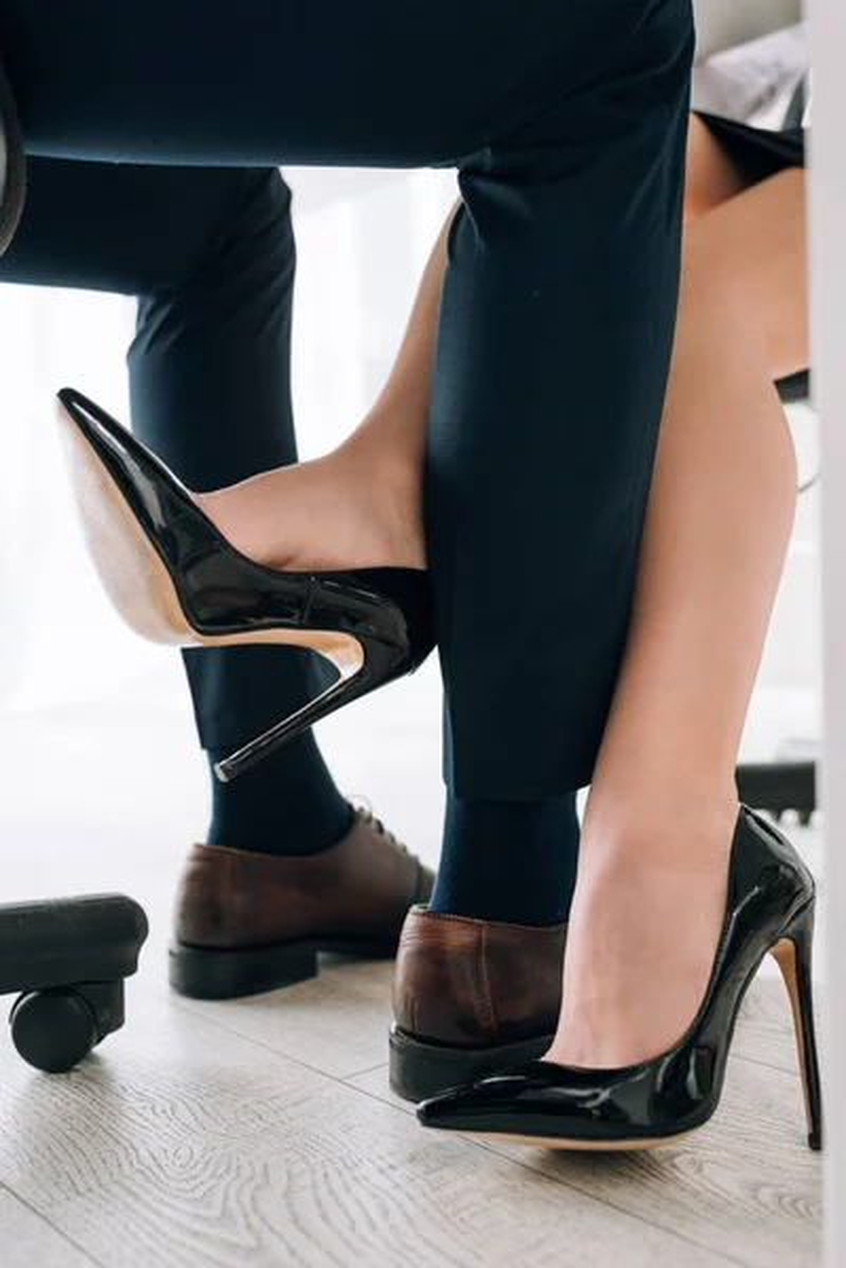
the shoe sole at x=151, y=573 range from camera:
1023mm
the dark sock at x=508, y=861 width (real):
78mm
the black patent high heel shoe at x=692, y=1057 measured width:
80mm
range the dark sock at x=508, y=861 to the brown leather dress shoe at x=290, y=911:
271mm
